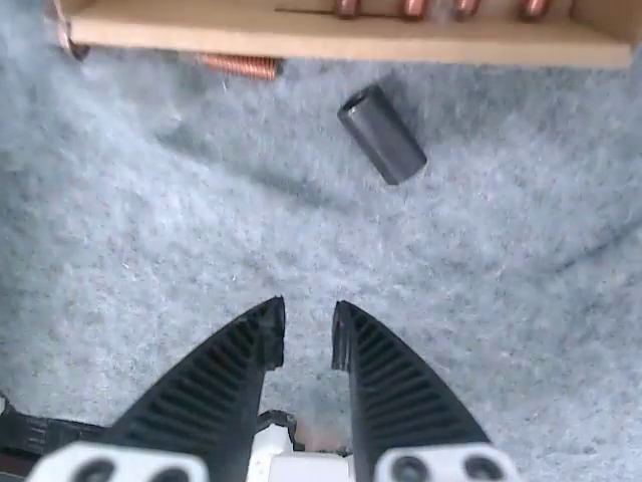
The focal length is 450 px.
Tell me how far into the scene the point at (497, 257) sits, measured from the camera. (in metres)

I'd estimate 0.202 meters.

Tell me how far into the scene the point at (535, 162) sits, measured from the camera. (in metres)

I'd estimate 0.181 meters.

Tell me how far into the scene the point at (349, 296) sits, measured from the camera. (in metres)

I'd estimate 0.212 meters.

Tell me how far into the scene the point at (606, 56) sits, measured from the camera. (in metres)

I'd estimate 0.123 meters.

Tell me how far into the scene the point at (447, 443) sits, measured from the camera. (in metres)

I'd estimate 0.080 meters.

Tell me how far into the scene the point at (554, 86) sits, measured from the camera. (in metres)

I'd estimate 0.167 meters.

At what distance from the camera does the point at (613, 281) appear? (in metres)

About 0.206 meters from the camera.

